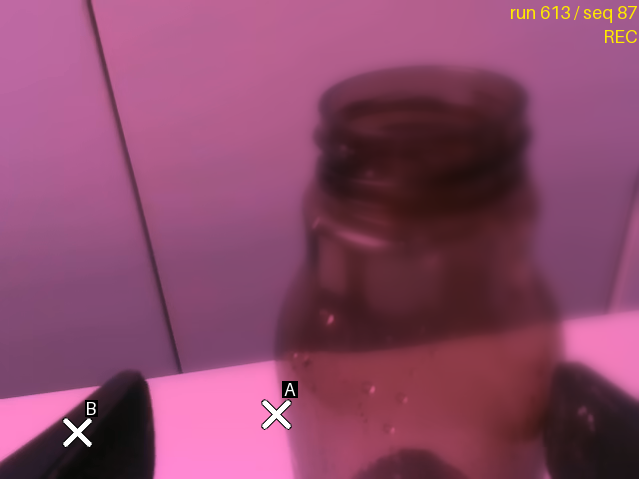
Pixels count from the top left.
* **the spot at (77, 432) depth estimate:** 0.071 metres
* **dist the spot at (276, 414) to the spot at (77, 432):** 0.214 metres
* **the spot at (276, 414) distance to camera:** 0.271 metres
